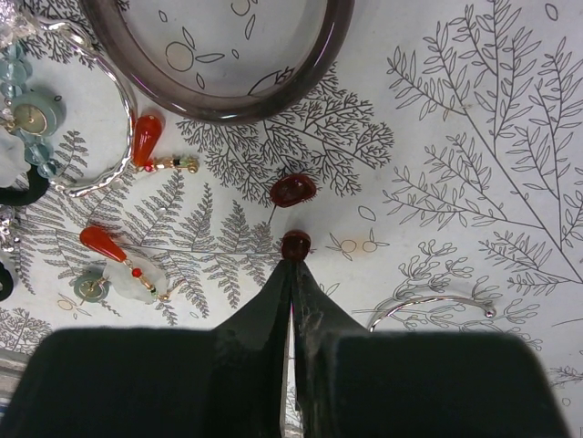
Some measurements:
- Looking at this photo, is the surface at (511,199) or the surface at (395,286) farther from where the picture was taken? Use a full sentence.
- Between the surface at (511,199) and the surface at (395,286), the object deeper in the scene is the surface at (395,286).
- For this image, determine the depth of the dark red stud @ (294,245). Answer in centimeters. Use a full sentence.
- As far as I can tell, the dark red stud @ (294,245) is 14.9 cm from the camera.
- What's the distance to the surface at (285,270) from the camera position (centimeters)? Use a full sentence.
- The photo places the surface at (285,270) at a depth of 12.9 cm.
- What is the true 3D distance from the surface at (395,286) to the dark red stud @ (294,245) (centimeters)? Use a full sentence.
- In the real scene, the surface at (395,286) and the dark red stud @ (294,245) are separated by 5.3 cm, point to point.
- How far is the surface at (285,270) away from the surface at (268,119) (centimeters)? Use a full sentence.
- The straight-line distance between the surface at (285,270) and the surface at (268,119) is 5.4 cm.
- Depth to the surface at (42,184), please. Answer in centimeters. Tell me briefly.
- The surface at (42,184) sits 13.9 cm from the camera.
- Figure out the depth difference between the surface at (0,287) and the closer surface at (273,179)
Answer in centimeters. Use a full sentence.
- Subtracting the depth of the surface at (273,179) from that of the surface at (0,287) gives 3.3 cm.
